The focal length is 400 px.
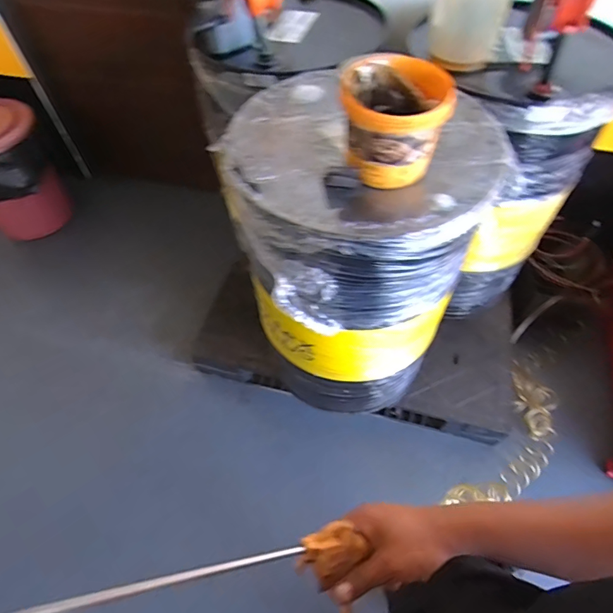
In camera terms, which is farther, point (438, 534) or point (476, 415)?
point (476, 415)

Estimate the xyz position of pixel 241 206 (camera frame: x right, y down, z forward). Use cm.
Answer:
(-12.6, -19.3, 78.0)

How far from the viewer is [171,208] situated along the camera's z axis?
239.0 cm

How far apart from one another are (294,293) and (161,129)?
67.48 inches

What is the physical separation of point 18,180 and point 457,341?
1.884 meters

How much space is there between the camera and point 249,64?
1.060m

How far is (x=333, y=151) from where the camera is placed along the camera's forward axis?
2.682ft

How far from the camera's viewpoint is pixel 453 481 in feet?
4.697

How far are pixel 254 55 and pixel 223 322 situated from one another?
0.847 metres

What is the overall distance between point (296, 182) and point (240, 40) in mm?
572

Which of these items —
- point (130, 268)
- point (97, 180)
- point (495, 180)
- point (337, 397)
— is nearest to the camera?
point (495, 180)

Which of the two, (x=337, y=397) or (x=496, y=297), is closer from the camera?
(x=337, y=397)

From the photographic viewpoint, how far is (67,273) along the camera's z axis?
2.365 metres

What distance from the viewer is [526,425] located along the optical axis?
1419 millimetres

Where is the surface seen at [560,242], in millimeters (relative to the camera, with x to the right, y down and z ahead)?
(1007, -254, 1586)

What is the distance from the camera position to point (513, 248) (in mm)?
1278

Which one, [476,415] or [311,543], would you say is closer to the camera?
[311,543]

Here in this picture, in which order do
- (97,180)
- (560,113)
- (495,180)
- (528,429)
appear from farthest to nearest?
1. (97,180)
2. (528,429)
3. (560,113)
4. (495,180)

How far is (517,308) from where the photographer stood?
1.631 meters

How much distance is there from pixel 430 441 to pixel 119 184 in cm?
208.9

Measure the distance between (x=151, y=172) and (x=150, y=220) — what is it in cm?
28.9

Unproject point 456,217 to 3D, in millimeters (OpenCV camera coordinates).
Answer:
(263, -157, 704)

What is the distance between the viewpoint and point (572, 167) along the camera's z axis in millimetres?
1071
